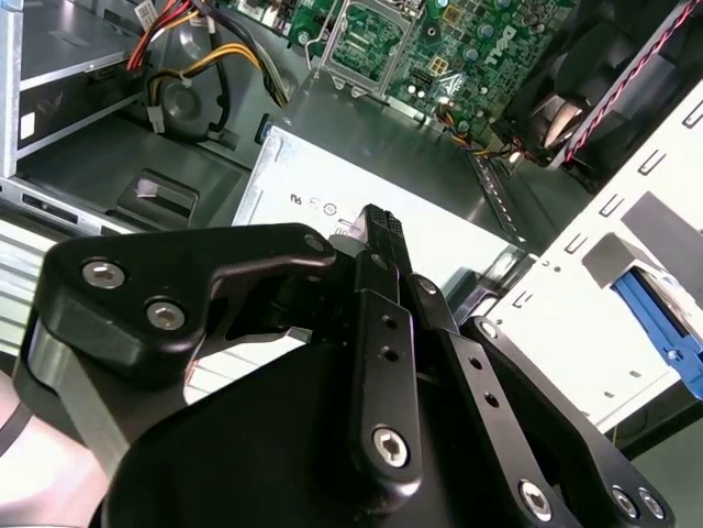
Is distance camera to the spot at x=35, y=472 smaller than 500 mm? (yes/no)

Yes

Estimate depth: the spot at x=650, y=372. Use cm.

The depth is 47.4 cm.

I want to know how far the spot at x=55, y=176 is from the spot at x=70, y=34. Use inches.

About 3.6 in.

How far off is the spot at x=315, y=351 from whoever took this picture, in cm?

About 8.8 cm from the camera.

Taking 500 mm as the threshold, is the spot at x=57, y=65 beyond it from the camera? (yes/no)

No

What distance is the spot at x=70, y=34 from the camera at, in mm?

That's 255 mm.

